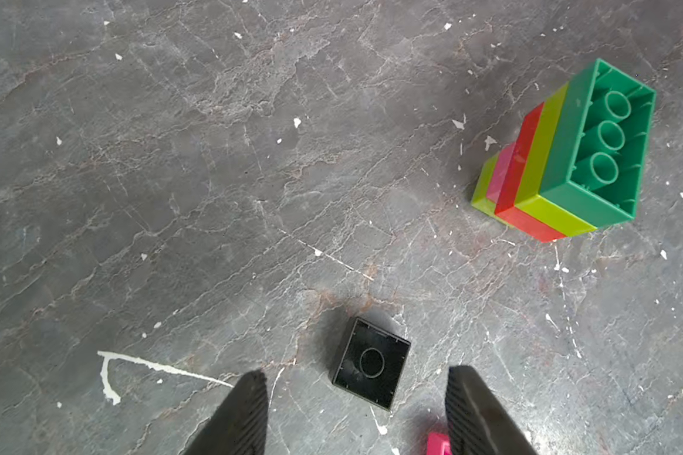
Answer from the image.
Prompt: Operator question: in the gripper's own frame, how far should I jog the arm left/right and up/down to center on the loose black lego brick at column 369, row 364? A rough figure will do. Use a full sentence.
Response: It's 6 mm to the right and 82 mm down in the gripper's frame.

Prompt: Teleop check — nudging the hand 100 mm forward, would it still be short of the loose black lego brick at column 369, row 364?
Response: no

